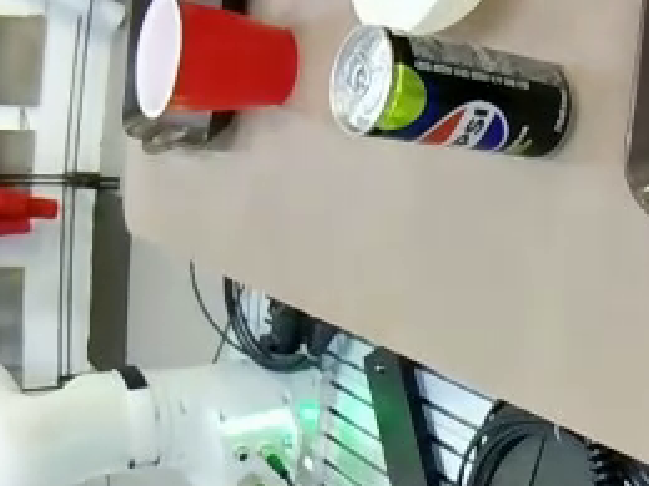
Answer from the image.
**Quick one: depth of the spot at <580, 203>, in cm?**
approximately 45 centimeters

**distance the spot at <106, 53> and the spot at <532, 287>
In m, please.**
approximately 3.94 meters

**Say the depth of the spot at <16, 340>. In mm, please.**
approximately 4131 millimeters

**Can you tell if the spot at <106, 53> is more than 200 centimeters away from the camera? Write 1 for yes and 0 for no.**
1

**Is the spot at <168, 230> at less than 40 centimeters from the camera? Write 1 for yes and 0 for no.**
0

